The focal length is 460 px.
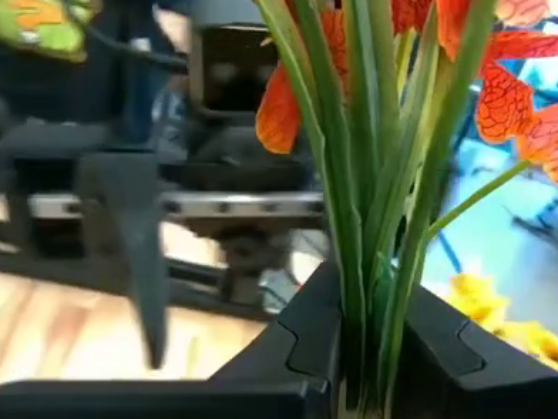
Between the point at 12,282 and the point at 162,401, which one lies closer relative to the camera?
the point at 162,401

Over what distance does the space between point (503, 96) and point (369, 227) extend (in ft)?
0.13

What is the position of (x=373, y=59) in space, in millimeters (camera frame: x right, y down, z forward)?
(17, -27, 83)

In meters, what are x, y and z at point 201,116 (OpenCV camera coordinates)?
(-0.036, -0.043, 0.219)

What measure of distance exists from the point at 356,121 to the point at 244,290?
545 millimetres

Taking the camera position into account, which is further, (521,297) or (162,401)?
(521,297)

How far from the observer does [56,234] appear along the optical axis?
21.1 cm

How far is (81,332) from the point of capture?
1.753ft

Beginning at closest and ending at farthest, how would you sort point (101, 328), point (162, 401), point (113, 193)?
point (162, 401) < point (113, 193) < point (101, 328)

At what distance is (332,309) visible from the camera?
0.08m

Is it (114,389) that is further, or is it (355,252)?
(355,252)

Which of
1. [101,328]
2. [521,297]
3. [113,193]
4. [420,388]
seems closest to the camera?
[420,388]

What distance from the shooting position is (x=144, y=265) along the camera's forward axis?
6.20 inches

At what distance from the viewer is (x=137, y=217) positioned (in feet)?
0.56

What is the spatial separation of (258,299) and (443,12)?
57.0 centimetres

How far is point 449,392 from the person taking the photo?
0.06m

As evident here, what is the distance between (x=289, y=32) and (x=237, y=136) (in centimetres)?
13.4

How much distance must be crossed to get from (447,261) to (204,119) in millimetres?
2744

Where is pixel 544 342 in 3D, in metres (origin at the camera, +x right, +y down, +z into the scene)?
(0.168, 0.084, 0.278)

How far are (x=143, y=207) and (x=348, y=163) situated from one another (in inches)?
4.28

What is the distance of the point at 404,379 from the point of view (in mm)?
78

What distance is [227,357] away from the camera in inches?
22.14

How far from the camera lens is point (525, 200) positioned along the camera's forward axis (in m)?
4.04
